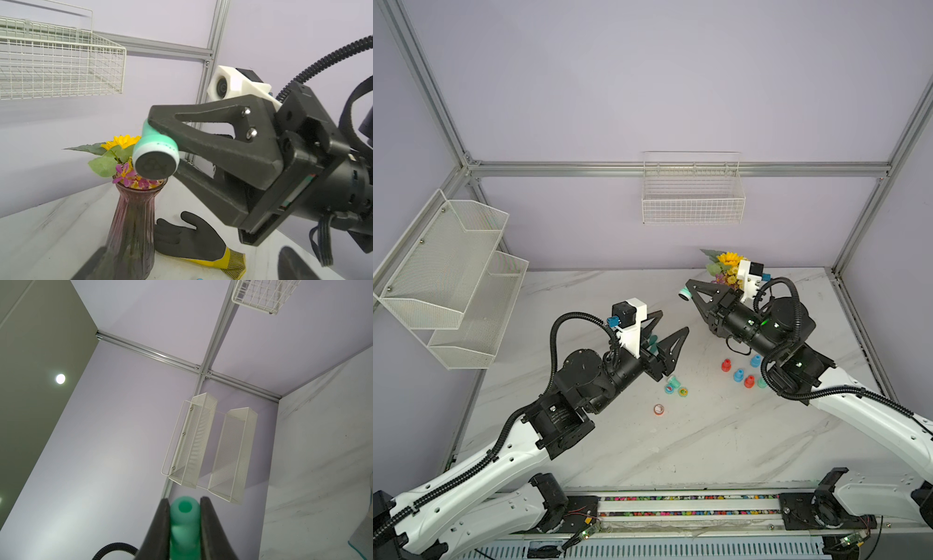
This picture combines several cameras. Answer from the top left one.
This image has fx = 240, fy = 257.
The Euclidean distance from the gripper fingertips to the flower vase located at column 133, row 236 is 38.6 centimeters.
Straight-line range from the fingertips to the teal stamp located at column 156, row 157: 5.4 centimeters.
